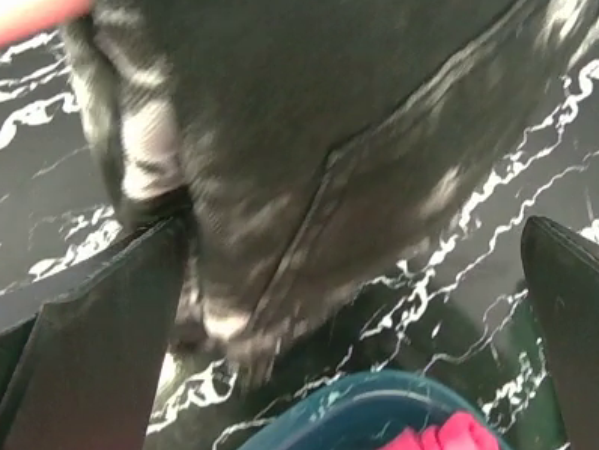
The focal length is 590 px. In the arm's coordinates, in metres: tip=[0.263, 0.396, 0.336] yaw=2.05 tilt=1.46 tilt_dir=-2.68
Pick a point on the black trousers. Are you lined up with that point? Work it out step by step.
Black trousers: pixel (369, 44)
Where the gripper would land if it went straight down: (305, 409)
Gap right in the image ~ -0.002 m
Gap up in the image ~ 0.015 m
Image right, in the arm's axes = (cos(yaw), sin(yaw)) = (cos(2.05), sin(2.05)) = (-0.461, 0.887)
Image up, in the arm's axes = (-sin(yaw), cos(yaw)) = (-0.887, -0.461)
Move = gap right * image right + gap up * image up = -0.002 * (-0.461, 0.887) + 0.015 * (-0.887, -0.461) = (-0.012, -0.009) m
Target = tip + move = (0.263, 0.396) + (-0.012, -0.009) = (0.251, 0.387) m
Distance to move = sqrt((-0.012)**2 + (-0.009)**2) = 0.015 m
Lined up (within 0.02 m)? 0.015 < 0.02, so yes
